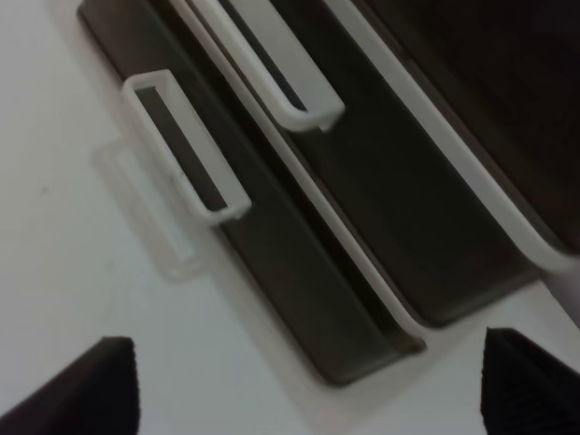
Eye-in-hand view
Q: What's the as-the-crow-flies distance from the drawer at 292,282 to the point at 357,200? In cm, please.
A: 8.6 cm.
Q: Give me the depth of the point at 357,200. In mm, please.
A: 297 mm.
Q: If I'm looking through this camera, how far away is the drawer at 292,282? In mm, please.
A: 358 mm.
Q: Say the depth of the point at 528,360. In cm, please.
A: 9.9 cm.
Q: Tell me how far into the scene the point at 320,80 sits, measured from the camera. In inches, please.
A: 11.4 in.
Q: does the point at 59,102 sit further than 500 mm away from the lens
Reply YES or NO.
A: NO.
